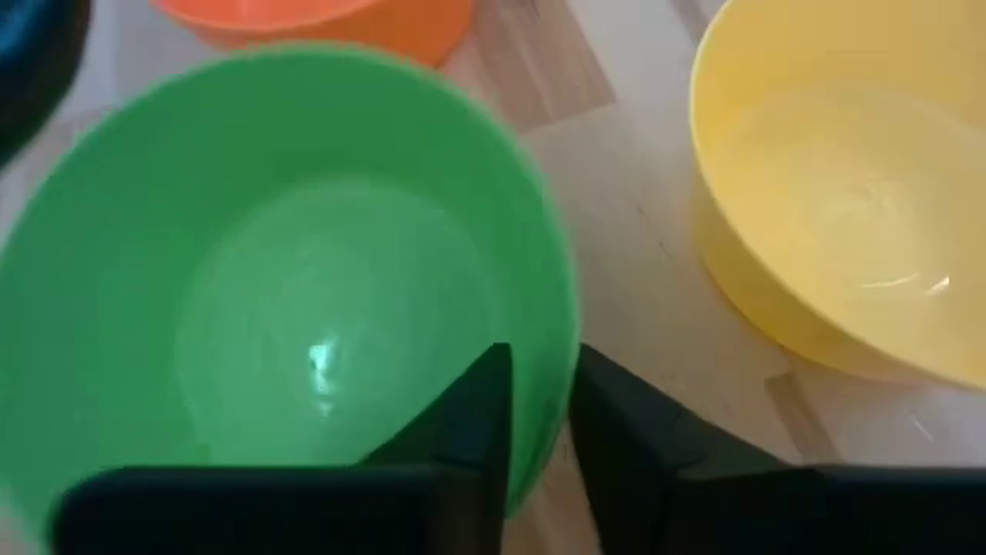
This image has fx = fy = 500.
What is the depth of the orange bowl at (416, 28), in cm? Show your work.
Real size ≈ 8.6 cm
Opposite edges: (196, 33), (464, 33)
Apparent size = 464 - 196 = 268 px
Depth = focal length × real size / apparent size = 500 × 8.6 / 268 = 16.0 cm
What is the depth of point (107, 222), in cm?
11.5
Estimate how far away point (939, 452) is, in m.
0.124
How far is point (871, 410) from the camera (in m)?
0.129
